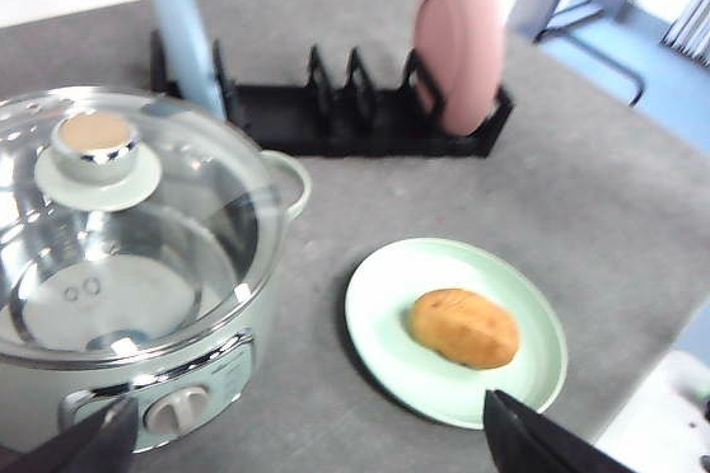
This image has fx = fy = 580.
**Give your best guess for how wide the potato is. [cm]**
6.1 centimeters.

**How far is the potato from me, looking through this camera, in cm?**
48.9 centimeters.

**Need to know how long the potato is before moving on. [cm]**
9.2 centimeters.

